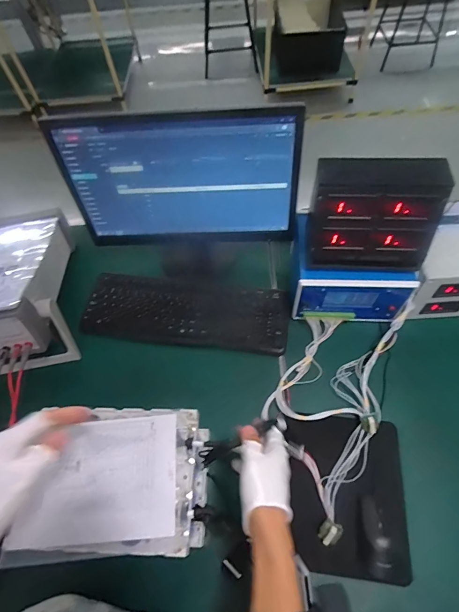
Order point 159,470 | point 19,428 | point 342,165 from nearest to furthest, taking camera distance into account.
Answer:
point 19,428 < point 159,470 < point 342,165

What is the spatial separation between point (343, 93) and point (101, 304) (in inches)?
83.66

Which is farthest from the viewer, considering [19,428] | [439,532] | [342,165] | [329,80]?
[329,80]

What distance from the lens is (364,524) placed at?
552mm

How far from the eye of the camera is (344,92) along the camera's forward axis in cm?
215.9

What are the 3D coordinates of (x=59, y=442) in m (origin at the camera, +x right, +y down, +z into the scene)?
(-0.170, 0.136, 0.356)

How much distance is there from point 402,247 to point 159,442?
1.570 feet

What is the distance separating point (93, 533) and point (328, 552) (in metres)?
0.353

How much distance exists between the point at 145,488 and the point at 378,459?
0.388 m

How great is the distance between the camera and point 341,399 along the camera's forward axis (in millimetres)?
656

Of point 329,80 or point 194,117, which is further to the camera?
point 329,80

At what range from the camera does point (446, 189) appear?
508 mm

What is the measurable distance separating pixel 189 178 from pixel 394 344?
51.1 centimetres

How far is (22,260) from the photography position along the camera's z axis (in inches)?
27.39

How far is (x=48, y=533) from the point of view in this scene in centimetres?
44.5

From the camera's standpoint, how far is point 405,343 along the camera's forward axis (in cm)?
72.6

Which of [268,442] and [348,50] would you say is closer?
[268,442]

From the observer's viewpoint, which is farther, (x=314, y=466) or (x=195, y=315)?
(x=195, y=315)

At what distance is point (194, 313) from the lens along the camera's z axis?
748 millimetres

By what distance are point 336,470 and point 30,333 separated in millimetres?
582

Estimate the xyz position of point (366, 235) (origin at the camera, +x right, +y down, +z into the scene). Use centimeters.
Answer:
(21.9, -11.3, 56.5)

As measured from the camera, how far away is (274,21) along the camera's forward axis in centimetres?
210.9

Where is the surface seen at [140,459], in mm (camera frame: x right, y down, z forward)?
(-122, 208, 484)
